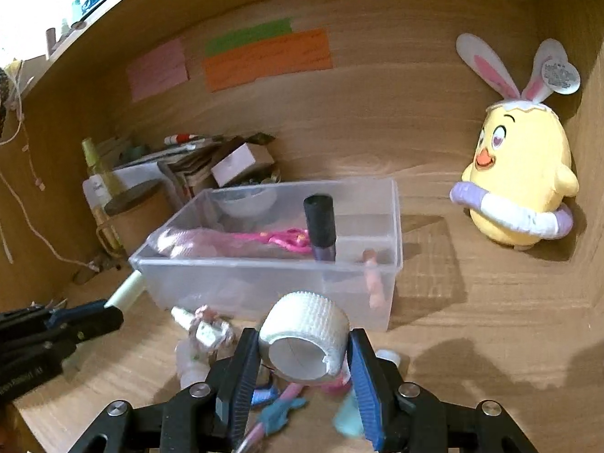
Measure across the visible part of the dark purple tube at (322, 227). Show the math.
True span ≈ 2.4 cm
Edge pixels: (307, 229), (335, 226)
Span in the image = sqrt((335 - 307)^2 + (229 - 226)^2) = 28 px
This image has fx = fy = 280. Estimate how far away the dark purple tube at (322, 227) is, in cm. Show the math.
Depth = focal length * true span / span in the image = 280 * 2.4 / 28 = 24.0 cm
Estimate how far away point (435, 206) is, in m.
0.379
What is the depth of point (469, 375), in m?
0.177
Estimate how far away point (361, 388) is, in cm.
8.8
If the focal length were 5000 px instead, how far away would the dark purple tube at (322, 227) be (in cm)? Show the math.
Depth = focal length * true span / span in the image = 5000 * 2.4 / 28 = 428.6 cm
